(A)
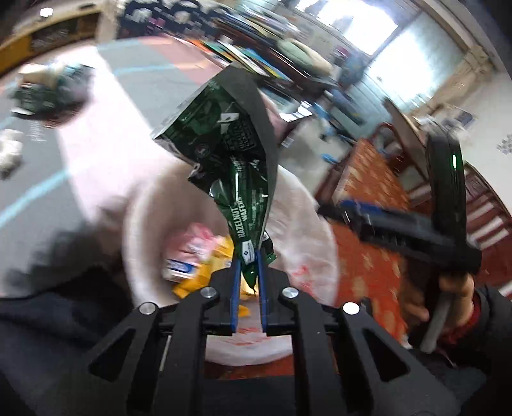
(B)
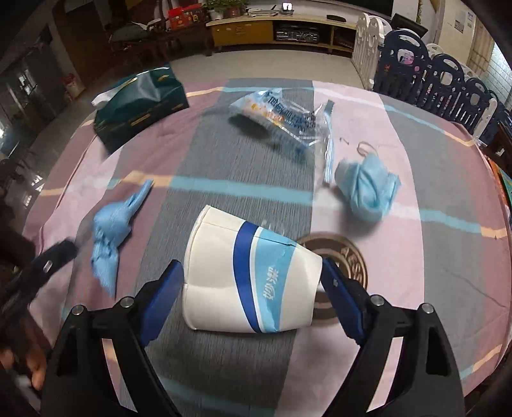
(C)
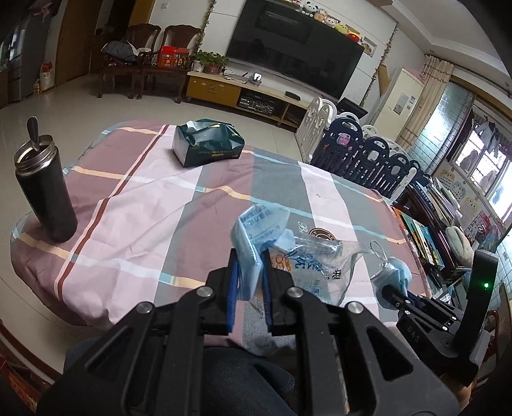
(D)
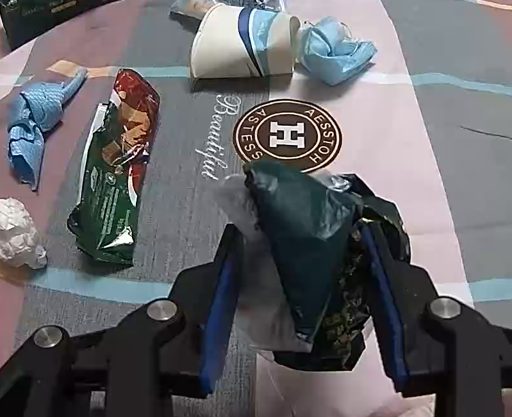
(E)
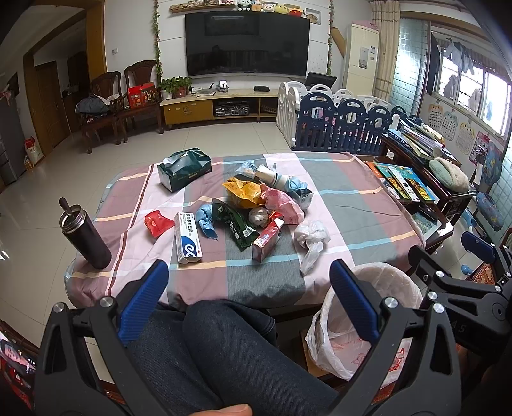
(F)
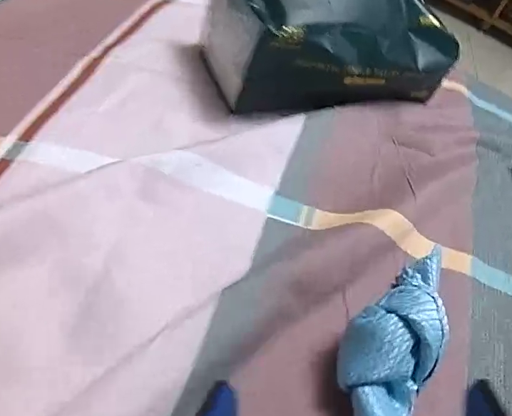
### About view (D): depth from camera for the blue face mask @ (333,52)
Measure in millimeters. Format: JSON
{"answer_mm": 299}

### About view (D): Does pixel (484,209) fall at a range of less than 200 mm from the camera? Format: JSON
{"answer": false}

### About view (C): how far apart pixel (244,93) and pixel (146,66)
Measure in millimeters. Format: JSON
{"answer_mm": 1244}

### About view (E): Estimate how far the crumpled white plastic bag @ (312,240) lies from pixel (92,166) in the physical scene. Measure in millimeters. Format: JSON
{"answer_mm": 2384}

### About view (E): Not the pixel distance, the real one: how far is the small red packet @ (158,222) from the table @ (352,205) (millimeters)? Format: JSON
{"answer_mm": 533}

